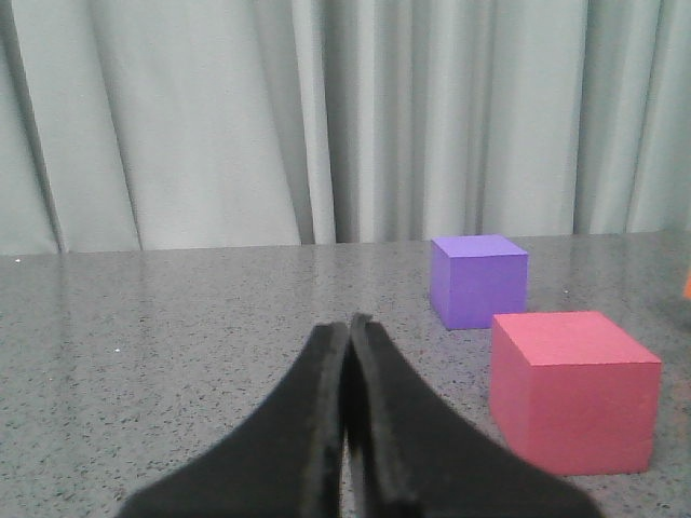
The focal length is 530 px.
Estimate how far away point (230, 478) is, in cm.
6.1
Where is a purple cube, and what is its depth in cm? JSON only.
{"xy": [478, 275], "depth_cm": 40.4}
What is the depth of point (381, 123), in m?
0.651
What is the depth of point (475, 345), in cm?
38.7
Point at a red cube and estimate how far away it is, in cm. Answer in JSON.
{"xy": [574, 385], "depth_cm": 24.2}
